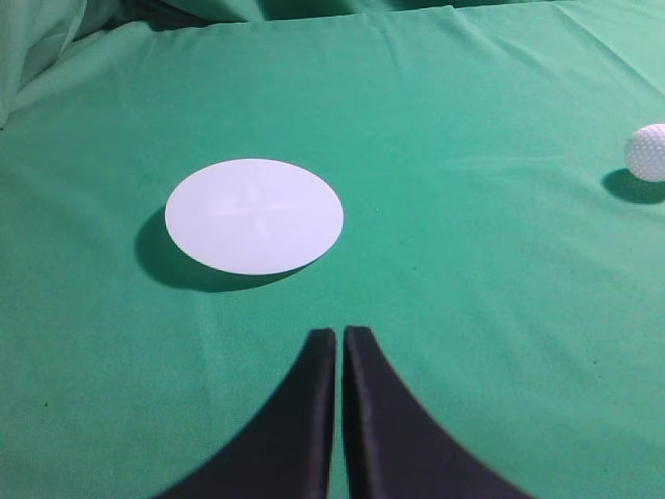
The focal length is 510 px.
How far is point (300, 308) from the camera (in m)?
0.290
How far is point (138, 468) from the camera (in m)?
0.224
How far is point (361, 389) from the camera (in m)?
0.088
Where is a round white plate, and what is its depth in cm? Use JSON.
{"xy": [255, 217], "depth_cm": 34.2}
